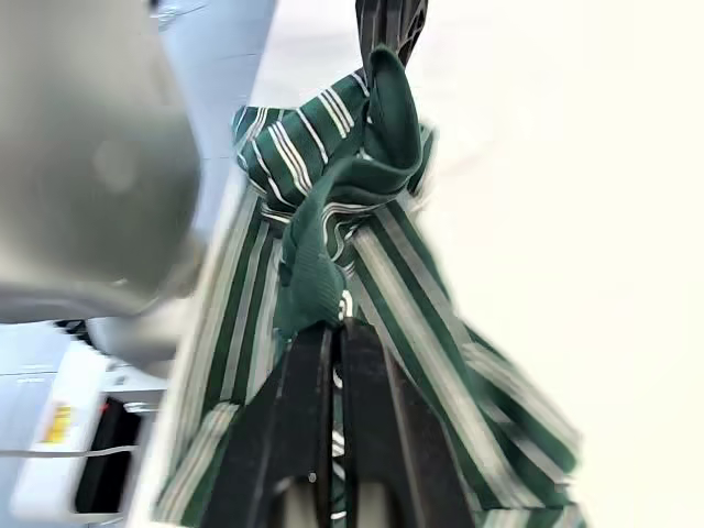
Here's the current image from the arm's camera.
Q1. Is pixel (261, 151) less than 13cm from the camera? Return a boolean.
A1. false

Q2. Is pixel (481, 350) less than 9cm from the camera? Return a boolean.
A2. false

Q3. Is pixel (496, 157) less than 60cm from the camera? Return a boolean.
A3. true

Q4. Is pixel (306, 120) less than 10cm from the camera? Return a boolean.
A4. false

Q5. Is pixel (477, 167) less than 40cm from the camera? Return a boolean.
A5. true

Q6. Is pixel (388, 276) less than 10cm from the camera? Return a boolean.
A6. false

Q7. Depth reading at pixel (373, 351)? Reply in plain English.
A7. The camera sees pixel (373, 351) at a depth of 7.4cm.

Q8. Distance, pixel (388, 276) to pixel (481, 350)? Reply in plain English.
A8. Pixel (388, 276) and pixel (481, 350) are 6.8cm apart.

